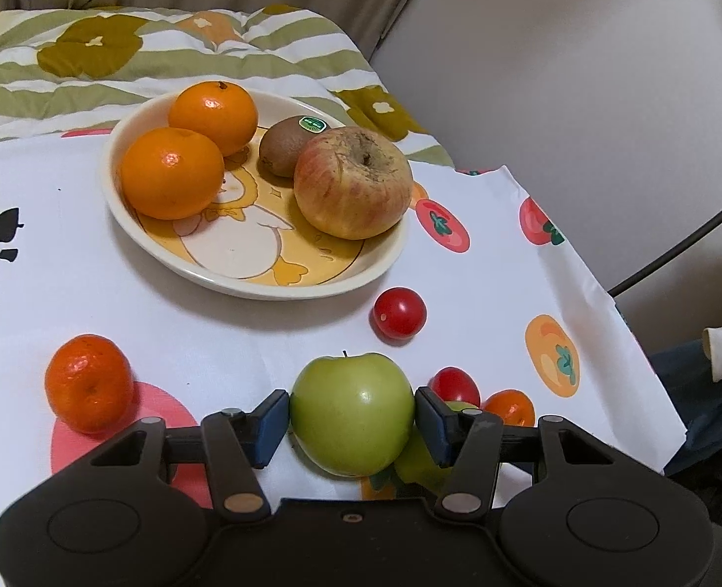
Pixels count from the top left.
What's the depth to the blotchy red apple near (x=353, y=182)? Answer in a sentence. In camera coordinates, the blotchy red apple near (x=353, y=182) has a depth of 19.1 cm.
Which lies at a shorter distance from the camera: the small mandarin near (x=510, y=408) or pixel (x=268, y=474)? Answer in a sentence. Out of the small mandarin near (x=510, y=408) and pixel (x=268, y=474), closest to the camera is pixel (x=268, y=474).
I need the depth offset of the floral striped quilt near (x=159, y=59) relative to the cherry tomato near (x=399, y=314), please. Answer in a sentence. Measured from the camera, the floral striped quilt near (x=159, y=59) sits behind the cherry tomato near (x=399, y=314) by 31.3 cm.
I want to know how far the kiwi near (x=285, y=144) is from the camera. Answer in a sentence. Relative to the camera, the kiwi near (x=285, y=144) sits at a depth of 22.7 cm.
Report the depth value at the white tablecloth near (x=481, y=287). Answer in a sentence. Seen from the camera, the white tablecloth near (x=481, y=287) lies at a depth of 30.2 cm.
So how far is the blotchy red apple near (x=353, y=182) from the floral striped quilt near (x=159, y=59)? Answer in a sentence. The distance separating the blotchy red apple near (x=353, y=182) and the floral striped quilt near (x=159, y=59) is roughly 63.8 cm.
